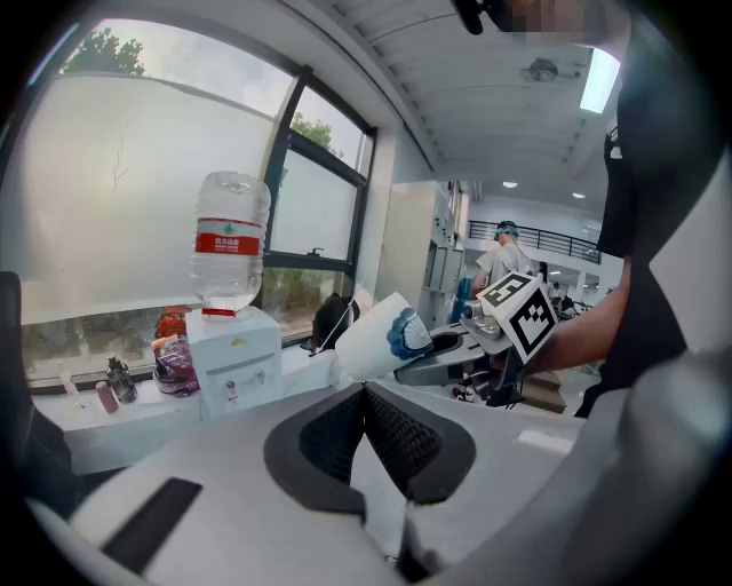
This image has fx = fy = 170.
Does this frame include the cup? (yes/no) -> yes
